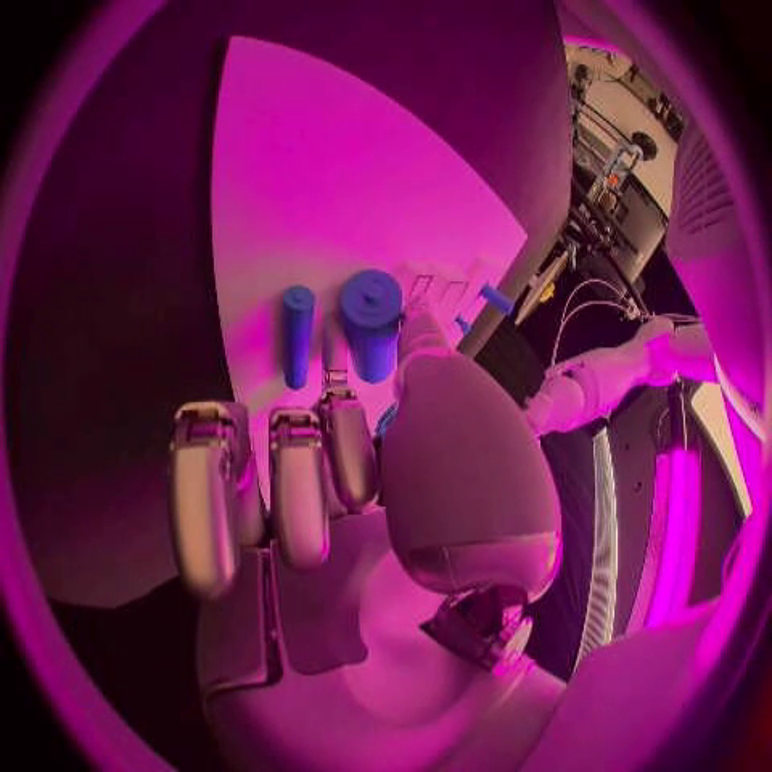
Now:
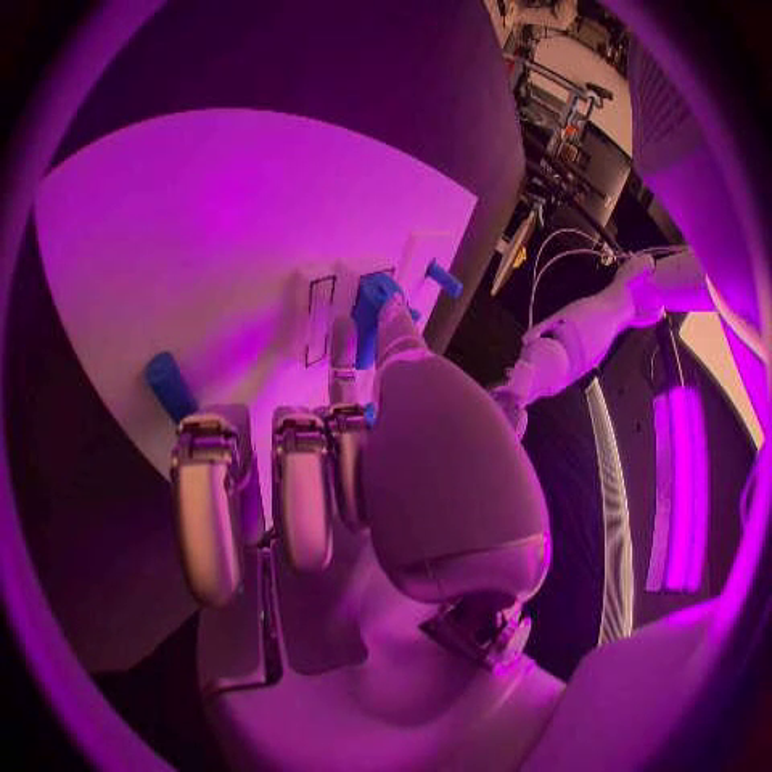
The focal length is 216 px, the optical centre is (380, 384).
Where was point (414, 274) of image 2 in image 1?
[472, 291]
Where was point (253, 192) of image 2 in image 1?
[401, 188]
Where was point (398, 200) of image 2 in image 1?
[478, 227]
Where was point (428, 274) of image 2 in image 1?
[482, 293]
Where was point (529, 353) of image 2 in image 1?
[550, 387]
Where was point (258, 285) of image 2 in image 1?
[379, 263]
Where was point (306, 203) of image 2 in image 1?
[427, 211]
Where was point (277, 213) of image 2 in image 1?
[409, 211]
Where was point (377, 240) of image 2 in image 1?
[457, 255]
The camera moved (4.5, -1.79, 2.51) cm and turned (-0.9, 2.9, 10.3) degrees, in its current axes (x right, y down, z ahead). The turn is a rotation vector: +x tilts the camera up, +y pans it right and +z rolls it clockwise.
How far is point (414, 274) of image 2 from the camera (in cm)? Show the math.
Match in image 1: (472, 291)
Lens distortion: too large to triangulate
Depth by eye ~ 22.3 cm
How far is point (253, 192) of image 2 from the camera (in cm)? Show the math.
Match in image 1: (401, 188)
Lens distortion: too large to triangulate
Depth by eye ~ 6.8 cm
